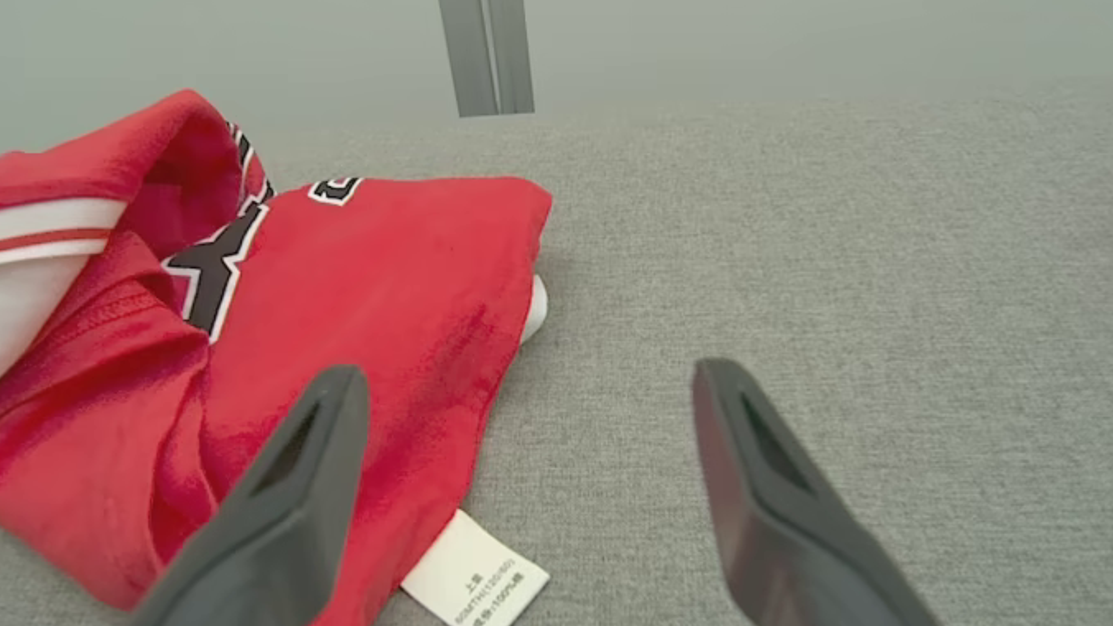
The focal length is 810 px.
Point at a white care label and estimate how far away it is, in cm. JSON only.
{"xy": [473, 582], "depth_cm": 21.0}
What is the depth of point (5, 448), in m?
0.24
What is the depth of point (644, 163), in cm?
37.9
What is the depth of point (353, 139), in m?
0.46
